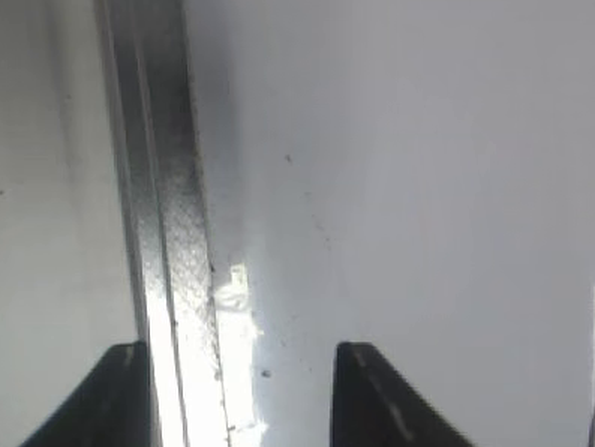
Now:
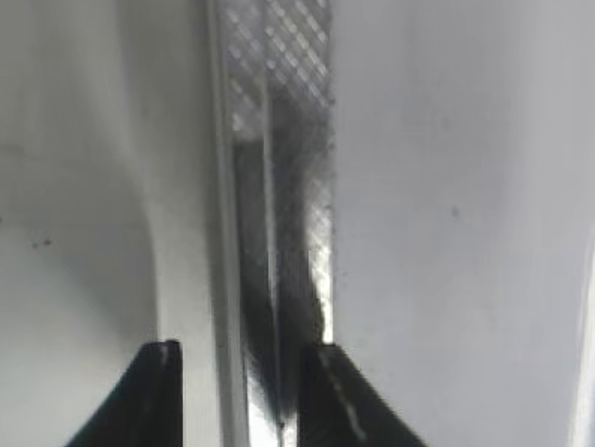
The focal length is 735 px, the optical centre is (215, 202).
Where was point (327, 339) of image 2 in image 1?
[212, 260]
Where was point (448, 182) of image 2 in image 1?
[289, 137]
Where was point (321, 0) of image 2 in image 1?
[177, 10]
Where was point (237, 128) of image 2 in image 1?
[131, 104]
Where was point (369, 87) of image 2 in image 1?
[222, 71]
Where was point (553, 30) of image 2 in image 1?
[348, 25]
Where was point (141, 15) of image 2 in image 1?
[57, 29]
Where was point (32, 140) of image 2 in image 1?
out of view
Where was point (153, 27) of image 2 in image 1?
[66, 37]
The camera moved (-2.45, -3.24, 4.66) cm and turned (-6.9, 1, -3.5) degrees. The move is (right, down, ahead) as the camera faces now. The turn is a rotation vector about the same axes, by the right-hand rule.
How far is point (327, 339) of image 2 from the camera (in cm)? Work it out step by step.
In image 1: (212, 260)
Lens distortion: small
Corrected for the turn = (212, 260) rotated by (6.9, -1, 3.5) degrees = (198, 171)
Parallax in y = 171 − 339 = -168 px
Pixels from centre = 171 − 202 = -31 px
Depth = (focal length × move down − pixels from centre × move ahead) / parallax = (735 × (-3.24) − (-31) × 4.66) / (-168) = (-2381.4 − (-144.46)) / (-168) = -2236.94 / (-168) = 13.3 cm
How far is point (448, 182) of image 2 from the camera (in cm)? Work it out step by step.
In image 1: (289, 137)
Lens distortion: small
Corrected for the turn = (289, 137) rotated by (6.9, -1, 3.5) degrees = (284, 51)
Parallax in x = 284 − 448 = -164 px
Pixels from centre = 284 − 215 = 69 px
Depth = (focal length × move right − pixels from centre × move ahead) / parallax = (735 × (-2.45) − 69 × 4.66) / (-164) = (-1800.75 − 321.54) / (-164) = -2122.29 / (-164) = 12.9 cm
